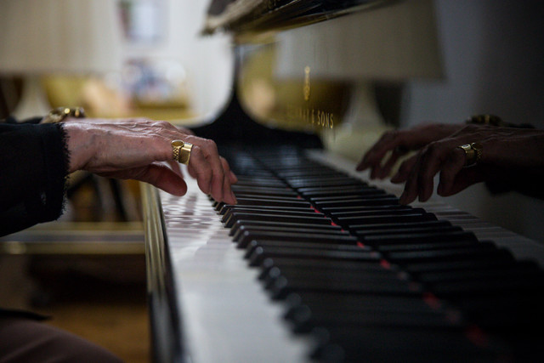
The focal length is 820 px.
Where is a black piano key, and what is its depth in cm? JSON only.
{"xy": [369, 319], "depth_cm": 40.2}
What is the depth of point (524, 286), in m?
0.44
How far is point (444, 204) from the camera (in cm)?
56.1
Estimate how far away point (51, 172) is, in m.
0.54
